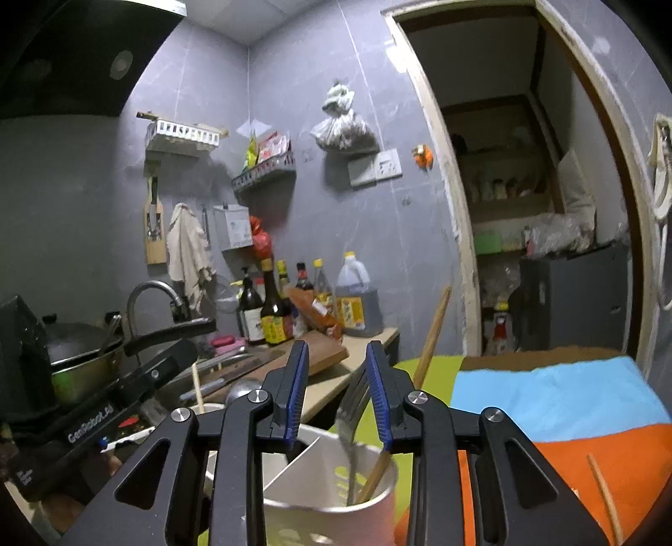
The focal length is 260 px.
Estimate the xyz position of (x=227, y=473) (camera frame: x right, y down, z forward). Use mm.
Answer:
(-25, 46, 45)

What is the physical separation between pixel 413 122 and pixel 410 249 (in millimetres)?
400

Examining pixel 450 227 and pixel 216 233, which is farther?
pixel 216 233

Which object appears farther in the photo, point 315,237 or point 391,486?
point 315,237

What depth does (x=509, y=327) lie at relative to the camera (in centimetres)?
139.8

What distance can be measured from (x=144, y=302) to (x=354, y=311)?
63.1cm

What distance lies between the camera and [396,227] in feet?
2.441

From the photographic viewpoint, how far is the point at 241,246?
2.858 ft

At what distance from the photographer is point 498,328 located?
1411mm

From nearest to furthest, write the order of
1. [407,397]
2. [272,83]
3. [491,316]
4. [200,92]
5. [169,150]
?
[407,397]
[169,150]
[200,92]
[272,83]
[491,316]

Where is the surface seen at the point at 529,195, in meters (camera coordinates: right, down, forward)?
(1.456, -0.631, 1.436)

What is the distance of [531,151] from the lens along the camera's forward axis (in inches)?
52.68

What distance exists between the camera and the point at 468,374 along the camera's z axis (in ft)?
1.180

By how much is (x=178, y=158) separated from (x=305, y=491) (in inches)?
38.19

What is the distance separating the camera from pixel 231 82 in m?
0.898

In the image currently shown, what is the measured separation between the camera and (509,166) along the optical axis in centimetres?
148.6

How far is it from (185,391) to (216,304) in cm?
36.7
